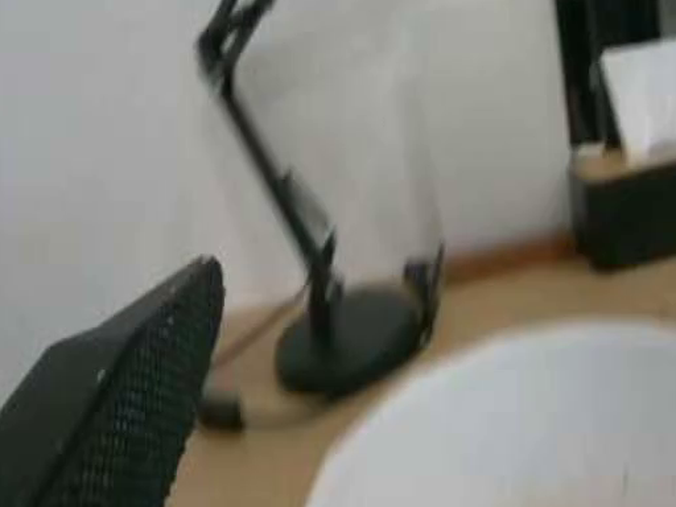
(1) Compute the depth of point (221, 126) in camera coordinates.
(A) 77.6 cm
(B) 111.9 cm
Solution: A
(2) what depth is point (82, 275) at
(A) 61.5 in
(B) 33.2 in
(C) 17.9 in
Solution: B
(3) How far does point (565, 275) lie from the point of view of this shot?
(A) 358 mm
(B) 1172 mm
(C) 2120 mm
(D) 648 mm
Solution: D
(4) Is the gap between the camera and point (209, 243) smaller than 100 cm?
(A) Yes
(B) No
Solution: A
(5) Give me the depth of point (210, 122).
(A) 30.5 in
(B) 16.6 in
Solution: A
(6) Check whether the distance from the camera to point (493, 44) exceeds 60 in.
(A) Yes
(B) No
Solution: B
